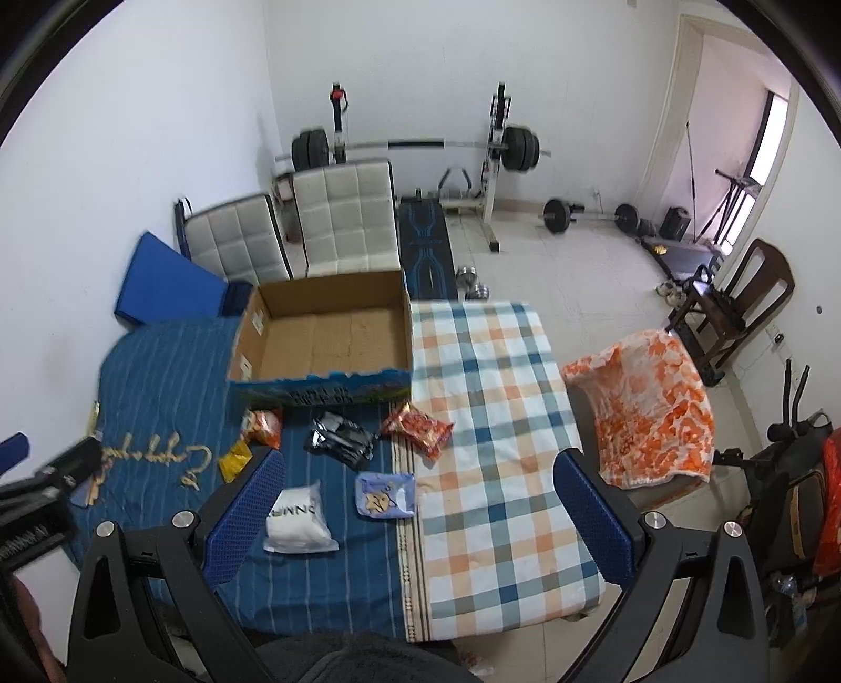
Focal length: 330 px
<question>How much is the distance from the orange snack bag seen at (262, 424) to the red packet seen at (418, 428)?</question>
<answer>~27.8 centimeters</answer>
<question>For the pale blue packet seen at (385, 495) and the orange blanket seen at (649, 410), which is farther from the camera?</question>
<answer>the orange blanket</answer>
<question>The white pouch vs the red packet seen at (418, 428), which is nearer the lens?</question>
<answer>the white pouch</answer>
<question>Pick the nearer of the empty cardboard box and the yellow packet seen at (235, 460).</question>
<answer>the yellow packet</answer>
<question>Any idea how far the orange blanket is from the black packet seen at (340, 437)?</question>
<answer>~63.7 centimeters</answer>
